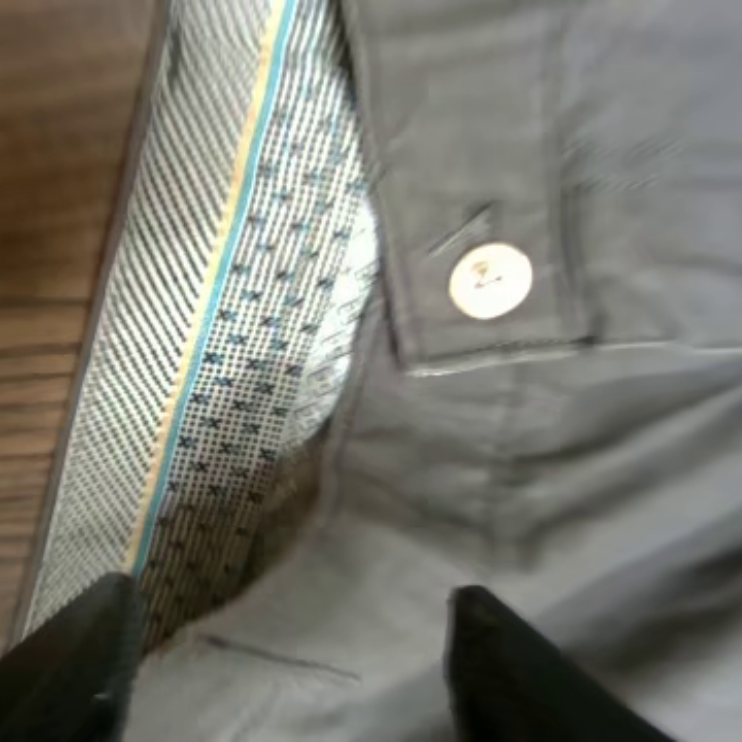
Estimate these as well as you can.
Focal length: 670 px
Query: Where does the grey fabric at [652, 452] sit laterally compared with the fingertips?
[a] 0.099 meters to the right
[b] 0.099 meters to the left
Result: a
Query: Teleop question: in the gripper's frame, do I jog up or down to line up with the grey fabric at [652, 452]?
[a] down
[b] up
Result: a
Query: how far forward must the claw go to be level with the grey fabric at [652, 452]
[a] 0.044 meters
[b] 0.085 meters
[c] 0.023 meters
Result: b
